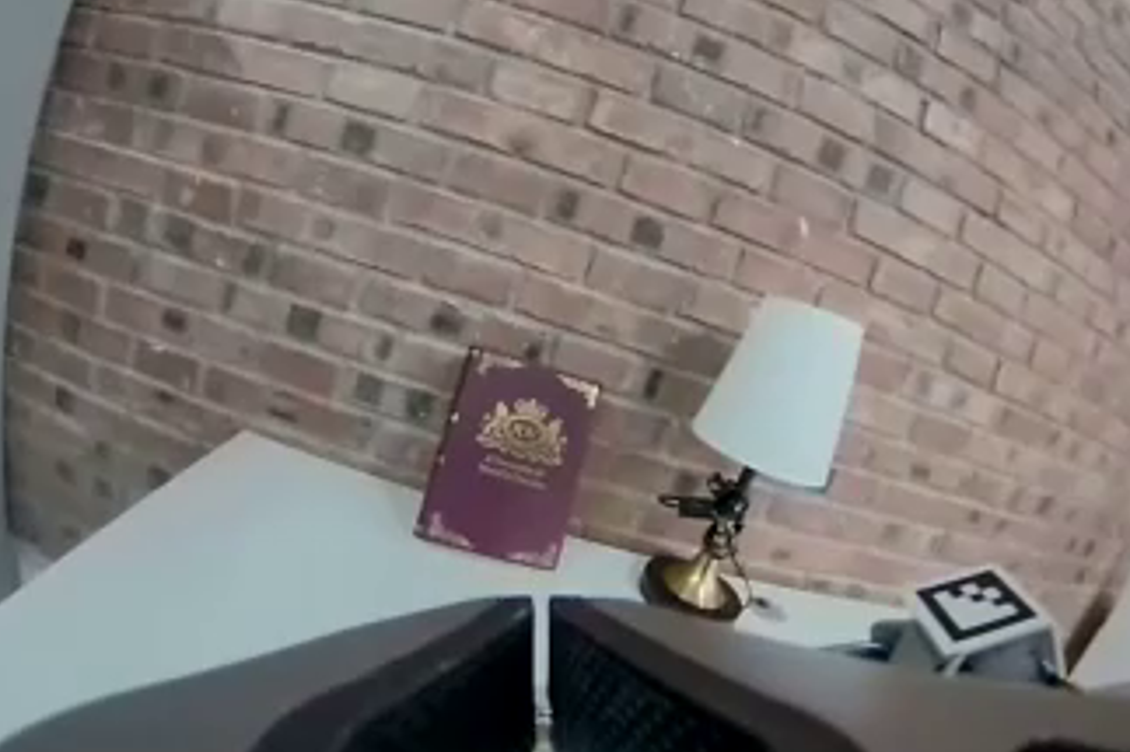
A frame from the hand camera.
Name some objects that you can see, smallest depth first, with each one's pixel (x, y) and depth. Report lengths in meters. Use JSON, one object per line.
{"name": "white marker cube", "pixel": [963, 613], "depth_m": 0.211}
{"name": "table lamp", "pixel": [778, 407], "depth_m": 0.495}
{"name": "maroon book", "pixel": [509, 463], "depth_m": 0.568}

